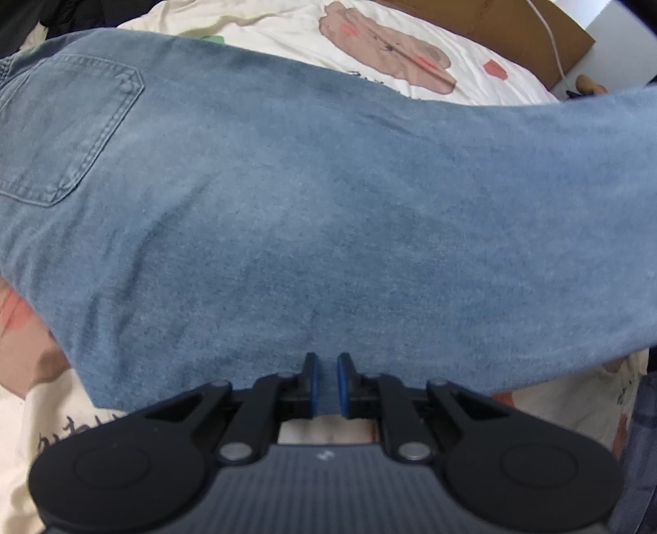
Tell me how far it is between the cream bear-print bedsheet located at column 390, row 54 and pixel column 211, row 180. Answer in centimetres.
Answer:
around 29.1 cm
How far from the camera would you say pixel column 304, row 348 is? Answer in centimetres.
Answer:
around 16.2 cm
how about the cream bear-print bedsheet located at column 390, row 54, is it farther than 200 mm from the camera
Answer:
yep
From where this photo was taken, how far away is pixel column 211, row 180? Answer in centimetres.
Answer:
around 17.9 cm
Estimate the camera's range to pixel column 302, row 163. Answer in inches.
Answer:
around 7.9 in
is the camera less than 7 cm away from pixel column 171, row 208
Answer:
nope
